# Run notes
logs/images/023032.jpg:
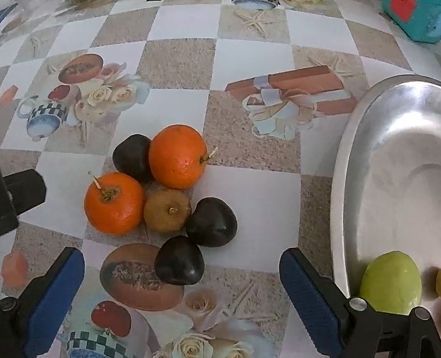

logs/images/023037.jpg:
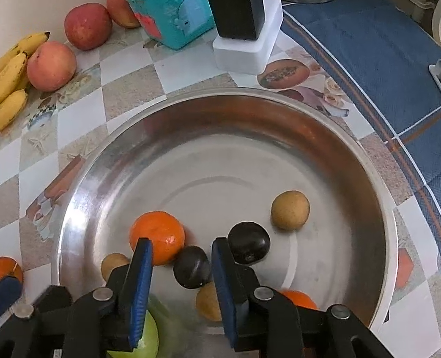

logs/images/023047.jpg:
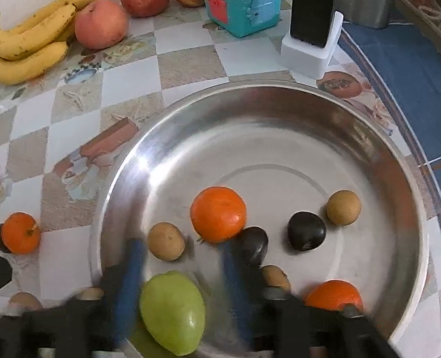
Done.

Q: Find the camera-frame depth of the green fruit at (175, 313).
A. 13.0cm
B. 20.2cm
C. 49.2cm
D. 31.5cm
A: A. 13.0cm
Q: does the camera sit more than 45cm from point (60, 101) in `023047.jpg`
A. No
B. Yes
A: A. No
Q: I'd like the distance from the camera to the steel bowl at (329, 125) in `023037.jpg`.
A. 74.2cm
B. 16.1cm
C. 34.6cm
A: B. 16.1cm
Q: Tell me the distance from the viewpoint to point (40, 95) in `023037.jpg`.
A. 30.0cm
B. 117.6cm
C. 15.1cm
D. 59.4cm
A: A. 30.0cm
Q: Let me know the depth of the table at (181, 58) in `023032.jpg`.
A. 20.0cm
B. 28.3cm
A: A. 20.0cm
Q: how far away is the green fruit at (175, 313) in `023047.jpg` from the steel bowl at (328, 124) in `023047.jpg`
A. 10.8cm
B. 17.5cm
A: B. 17.5cm
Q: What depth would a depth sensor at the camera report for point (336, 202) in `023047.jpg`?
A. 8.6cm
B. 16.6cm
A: B. 16.6cm
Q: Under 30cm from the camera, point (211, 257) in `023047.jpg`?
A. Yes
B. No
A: A. Yes
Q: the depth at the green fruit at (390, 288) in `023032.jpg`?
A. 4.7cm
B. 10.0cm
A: B. 10.0cm
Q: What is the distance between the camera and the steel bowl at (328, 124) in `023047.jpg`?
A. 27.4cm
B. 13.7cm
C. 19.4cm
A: C. 19.4cm
